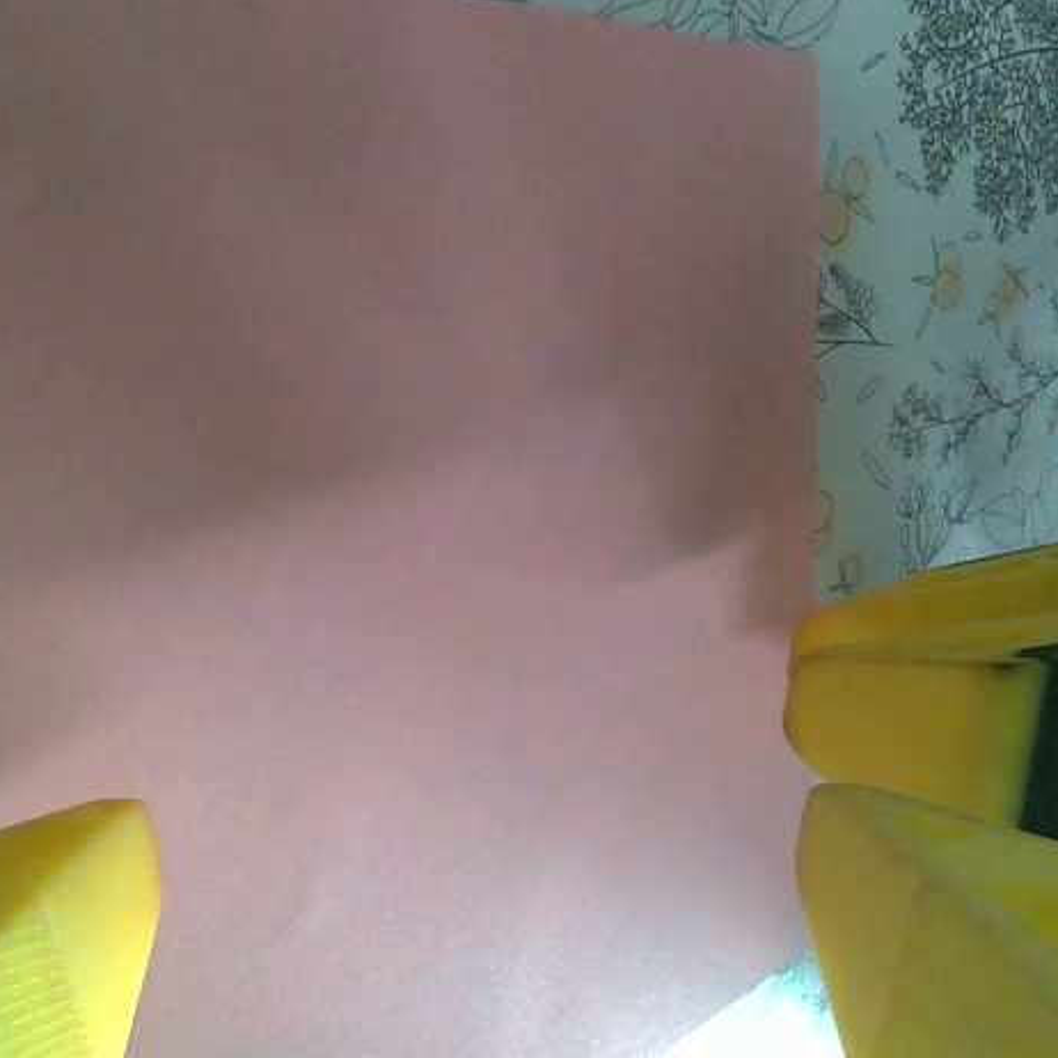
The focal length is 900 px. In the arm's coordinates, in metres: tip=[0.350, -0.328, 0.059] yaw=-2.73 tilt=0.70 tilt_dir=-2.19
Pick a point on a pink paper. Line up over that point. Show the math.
Pink paper: at (266, 376)
Going straight down, the gripper lands at: (308, 728)
Error right in the picture ≈ -0.005 m
Error up in the picture ≈ 0.050 m
Picture right, in the arm's axes = (cos(yaw), sin(yaw)) = (cos(-2.73), sin(-2.73)) = (-0.916, -0.400)
Picture up, in the arm's axes = (-sin(yaw), cos(yaw)) = (0.400, -0.916)
Move = error right · picture right + error up · picture up = -0.005 · (-0.916, -0.400) + 0.050 · (0.400, -0.916) = (0.025, -0.044) m
New position = tip + move = (0.350, -0.328) + (0.025, -0.044) = (0.375, -0.372) m
Length of the move = √(0.025² + (-0.044)²) = 0.051 m
Already lined up (within 0.02 m)? 0.051 ≥ 0.02, so no
